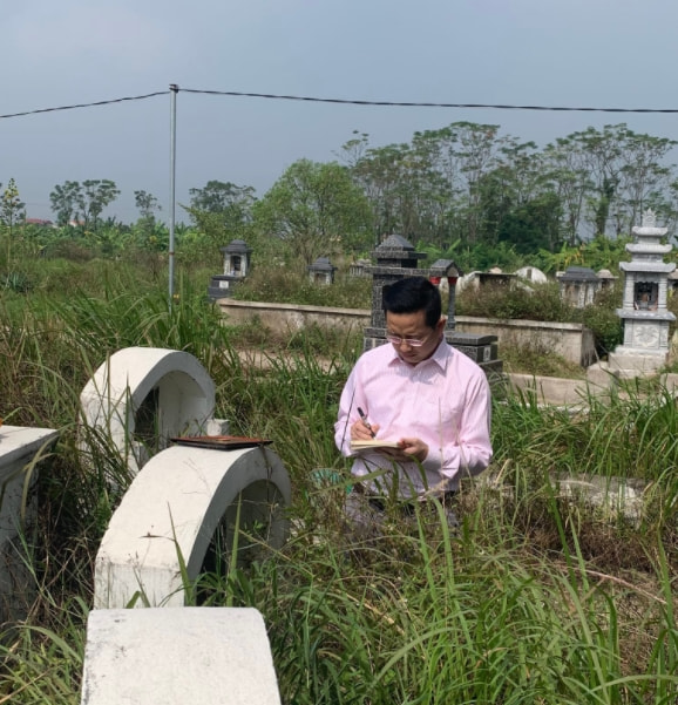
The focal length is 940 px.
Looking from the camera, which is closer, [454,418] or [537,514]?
[454,418]

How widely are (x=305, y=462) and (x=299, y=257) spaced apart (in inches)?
724

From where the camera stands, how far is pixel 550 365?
12055mm

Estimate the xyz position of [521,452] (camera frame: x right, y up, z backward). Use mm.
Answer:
(758, -414, -3898)

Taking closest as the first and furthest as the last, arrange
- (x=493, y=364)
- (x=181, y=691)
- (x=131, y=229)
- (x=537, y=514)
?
1. (x=181, y=691)
2. (x=537, y=514)
3. (x=493, y=364)
4. (x=131, y=229)

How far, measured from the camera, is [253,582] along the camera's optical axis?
2258 millimetres

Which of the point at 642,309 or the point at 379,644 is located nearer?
the point at 379,644

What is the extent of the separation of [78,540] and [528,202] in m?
35.1

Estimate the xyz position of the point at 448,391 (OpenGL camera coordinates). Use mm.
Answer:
(336, -119, -2877)

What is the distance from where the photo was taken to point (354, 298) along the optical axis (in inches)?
582

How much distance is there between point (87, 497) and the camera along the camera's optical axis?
294 cm

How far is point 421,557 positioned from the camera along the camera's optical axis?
2.47 m

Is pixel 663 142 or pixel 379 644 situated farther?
pixel 663 142

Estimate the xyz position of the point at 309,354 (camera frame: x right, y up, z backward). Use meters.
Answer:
(-0.16, -0.01, -5.06)

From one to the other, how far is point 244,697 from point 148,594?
840mm

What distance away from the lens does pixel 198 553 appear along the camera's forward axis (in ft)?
7.35

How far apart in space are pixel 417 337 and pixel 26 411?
1.57m

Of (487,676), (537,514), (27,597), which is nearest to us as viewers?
(487,676)

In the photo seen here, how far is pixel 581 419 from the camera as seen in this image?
4523 millimetres

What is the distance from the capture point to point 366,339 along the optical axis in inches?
380

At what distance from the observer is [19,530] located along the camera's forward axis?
256 centimetres

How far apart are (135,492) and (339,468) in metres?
1.35

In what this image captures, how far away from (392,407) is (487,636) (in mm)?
1078
